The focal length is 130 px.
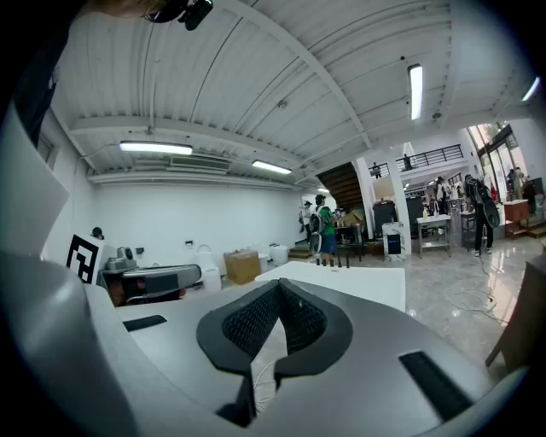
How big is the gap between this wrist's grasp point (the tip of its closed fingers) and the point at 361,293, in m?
1.101

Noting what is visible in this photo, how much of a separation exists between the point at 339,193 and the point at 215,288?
17.215ft

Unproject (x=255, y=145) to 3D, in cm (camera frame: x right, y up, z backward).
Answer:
(-44.7, 141.6, -233.3)

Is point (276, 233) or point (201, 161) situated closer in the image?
point (201, 161)

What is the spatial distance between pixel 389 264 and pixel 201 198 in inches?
186.27

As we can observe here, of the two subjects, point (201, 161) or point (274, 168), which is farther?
point (274, 168)

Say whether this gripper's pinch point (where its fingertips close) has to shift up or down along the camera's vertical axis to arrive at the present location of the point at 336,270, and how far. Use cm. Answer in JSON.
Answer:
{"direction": "down", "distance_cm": 56.0}

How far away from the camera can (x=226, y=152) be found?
2584 mm

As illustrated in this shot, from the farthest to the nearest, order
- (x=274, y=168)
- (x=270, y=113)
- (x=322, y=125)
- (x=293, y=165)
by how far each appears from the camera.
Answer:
(x=293, y=165), (x=274, y=168), (x=322, y=125), (x=270, y=113)

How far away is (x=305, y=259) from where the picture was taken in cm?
388.2

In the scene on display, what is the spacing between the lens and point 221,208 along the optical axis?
11.278 ft

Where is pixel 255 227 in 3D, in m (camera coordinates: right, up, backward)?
(-0.723, -0.324, -4.062)

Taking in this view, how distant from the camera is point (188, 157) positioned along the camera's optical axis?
2.156m

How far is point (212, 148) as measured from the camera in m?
2.314

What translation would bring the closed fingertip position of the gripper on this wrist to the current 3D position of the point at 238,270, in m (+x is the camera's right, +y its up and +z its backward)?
(-0.847, -1.083, -2.488)

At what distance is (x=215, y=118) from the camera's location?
1.586m

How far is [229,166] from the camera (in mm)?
2845

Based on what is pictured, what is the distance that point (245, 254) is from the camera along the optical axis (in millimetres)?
2808

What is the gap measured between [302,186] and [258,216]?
7.463 ft

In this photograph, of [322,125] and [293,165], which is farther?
[293,165]

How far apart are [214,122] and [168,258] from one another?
2.959 metres

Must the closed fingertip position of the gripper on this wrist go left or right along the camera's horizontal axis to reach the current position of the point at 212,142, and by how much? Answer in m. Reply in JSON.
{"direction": "left", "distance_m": 1.265}

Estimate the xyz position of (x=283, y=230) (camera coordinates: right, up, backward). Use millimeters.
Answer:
(207, -482, -4849)

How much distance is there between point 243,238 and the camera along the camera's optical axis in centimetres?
372.6

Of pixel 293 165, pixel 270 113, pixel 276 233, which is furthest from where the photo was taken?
pixel 276 233

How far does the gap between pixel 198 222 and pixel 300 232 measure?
3.934 metres

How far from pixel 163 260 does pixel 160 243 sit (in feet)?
1.291
